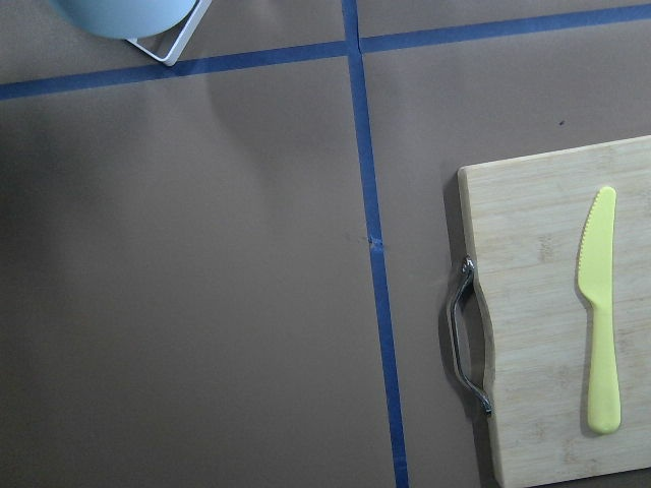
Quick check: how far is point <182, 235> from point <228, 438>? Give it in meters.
0.149 meters or so.

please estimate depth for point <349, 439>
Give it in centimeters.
Somewhere near 34.1 centimeters.

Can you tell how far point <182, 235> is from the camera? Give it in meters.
Looks like 0.322 meters.

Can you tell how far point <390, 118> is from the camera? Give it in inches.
Maybe 12.5 inches.

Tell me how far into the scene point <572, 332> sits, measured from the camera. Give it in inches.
Its depth is about 12.6 inches.

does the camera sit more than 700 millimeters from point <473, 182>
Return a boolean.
false

